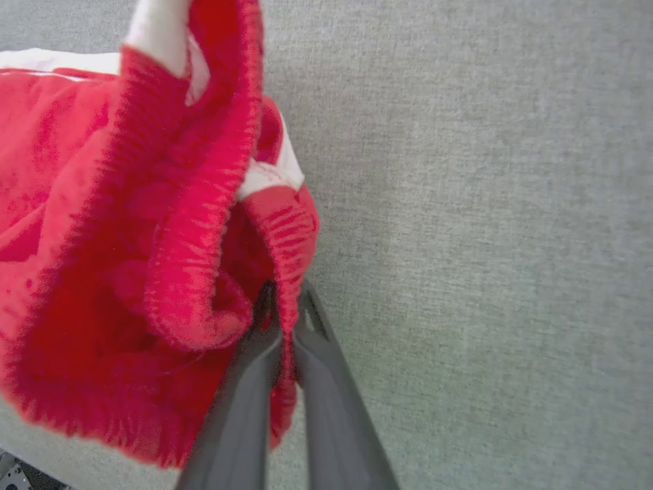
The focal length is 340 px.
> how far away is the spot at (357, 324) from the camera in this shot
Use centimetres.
12.2 cm.
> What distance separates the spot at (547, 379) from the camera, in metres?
0.113 m.
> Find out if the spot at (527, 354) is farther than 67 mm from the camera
Yes.
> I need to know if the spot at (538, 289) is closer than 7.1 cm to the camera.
No.
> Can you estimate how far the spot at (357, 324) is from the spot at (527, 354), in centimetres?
5.4 cm.
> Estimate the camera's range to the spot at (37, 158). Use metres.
0.134 m.
